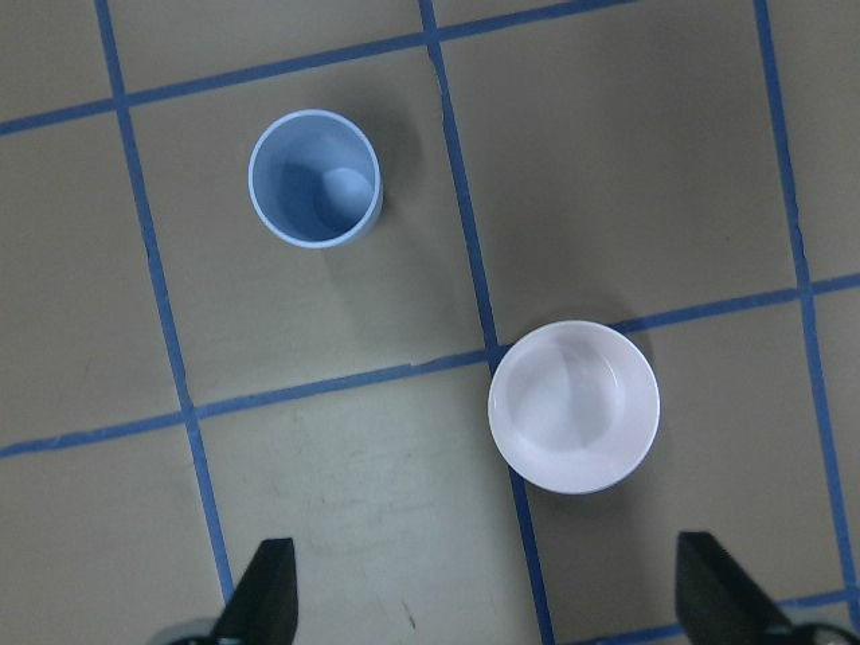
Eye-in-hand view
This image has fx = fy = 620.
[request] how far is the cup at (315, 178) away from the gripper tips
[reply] 36.3 cm
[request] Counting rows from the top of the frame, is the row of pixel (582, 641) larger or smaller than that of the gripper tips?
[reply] larger
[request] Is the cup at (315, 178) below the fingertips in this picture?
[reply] no
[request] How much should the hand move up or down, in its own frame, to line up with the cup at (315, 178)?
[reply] 13.2 cm up
